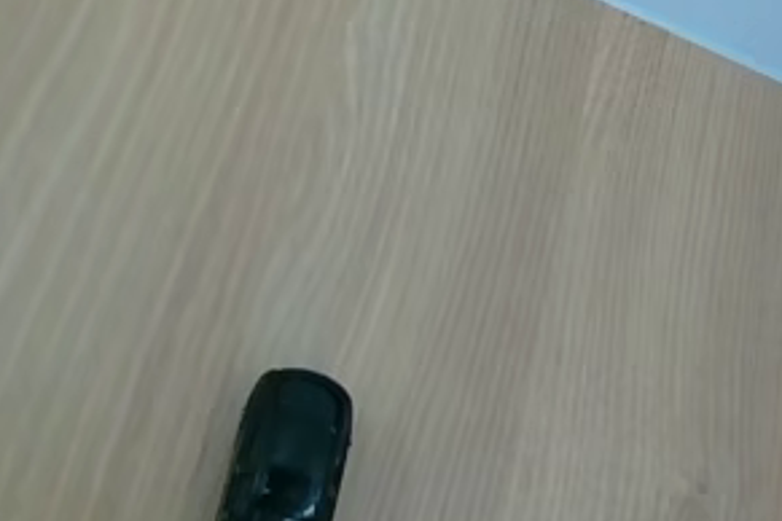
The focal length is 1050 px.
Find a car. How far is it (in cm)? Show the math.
Pixel: (286, 460)
Opposite edges: (228, 481), (335, 507)
Size in pixels = √((335 − 228)² + (507 − 481)²) = 110 px
True size ≈ 2.7 cm
Depth = focal length × true size / size in pixels = 1050 × 2.7 / 110 = 25.8 cm
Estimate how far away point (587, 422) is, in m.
0.308
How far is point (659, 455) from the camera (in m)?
0.312
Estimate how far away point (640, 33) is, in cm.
37.0
